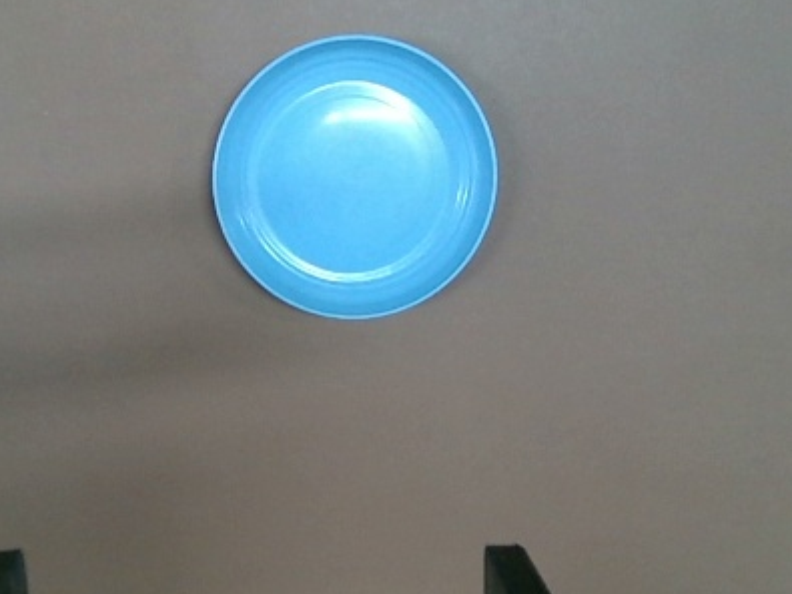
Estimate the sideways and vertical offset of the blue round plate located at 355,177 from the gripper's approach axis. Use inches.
1.9 right, 3.3 up
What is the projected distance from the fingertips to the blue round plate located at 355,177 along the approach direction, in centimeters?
40.6
